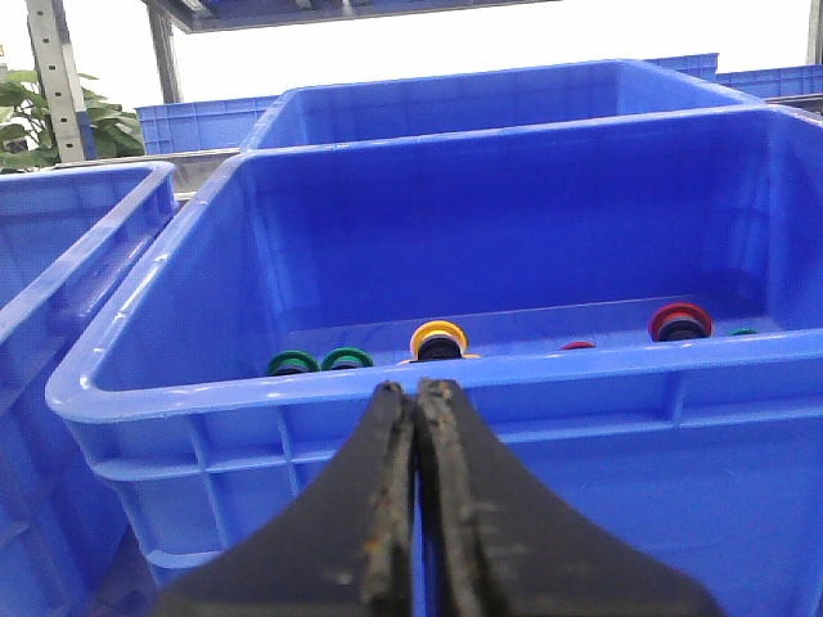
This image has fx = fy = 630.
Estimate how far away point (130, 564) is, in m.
0.33
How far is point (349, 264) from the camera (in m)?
0.52
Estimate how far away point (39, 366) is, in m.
0.29
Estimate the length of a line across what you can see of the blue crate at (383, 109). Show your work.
True span ≈ 42.6 cm
Edge pixels: (260, 121), (700, 82)
Span in pixels = √((700 − 260)² + (121 − 82)²) = 442 px
